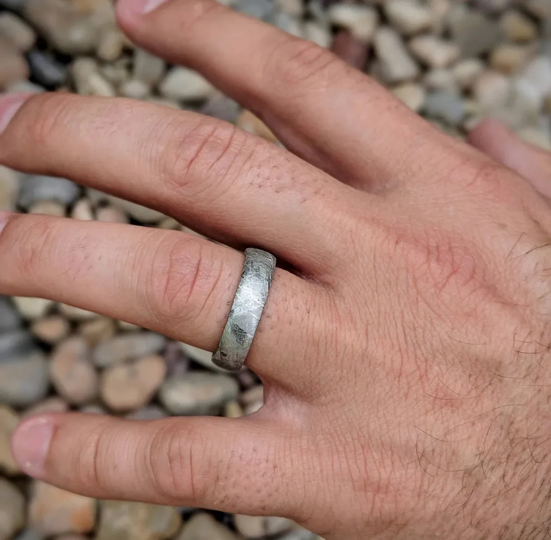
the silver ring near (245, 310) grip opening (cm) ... 0.5
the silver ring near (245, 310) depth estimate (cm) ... 14.9
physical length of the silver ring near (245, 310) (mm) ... 22
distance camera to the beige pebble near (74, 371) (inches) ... 7.8
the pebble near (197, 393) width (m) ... 0.010
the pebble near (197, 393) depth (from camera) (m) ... 0.195
